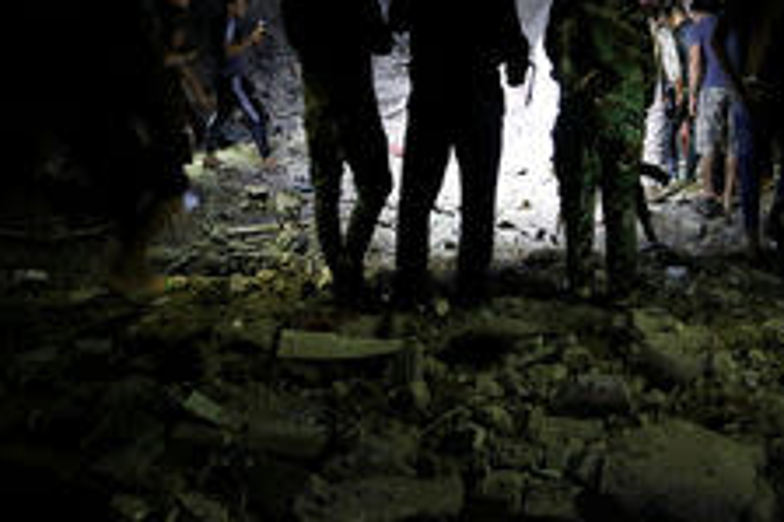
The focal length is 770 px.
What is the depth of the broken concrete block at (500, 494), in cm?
241.4
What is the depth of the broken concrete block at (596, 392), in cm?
297.1
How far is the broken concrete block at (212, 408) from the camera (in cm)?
269.1
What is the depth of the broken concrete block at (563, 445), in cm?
278.7
